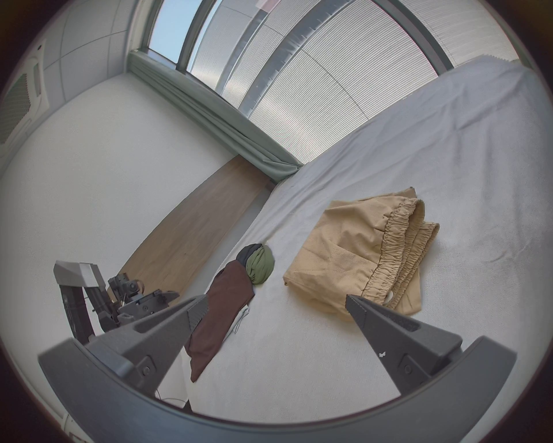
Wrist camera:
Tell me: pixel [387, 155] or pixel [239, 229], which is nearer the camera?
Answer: pixel [387, 155]
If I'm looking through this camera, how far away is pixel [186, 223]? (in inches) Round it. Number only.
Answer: 35
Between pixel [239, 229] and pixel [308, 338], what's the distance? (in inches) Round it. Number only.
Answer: 38
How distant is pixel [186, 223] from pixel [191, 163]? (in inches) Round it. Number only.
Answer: 20
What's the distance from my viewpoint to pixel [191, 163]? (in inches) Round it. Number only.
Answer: 42
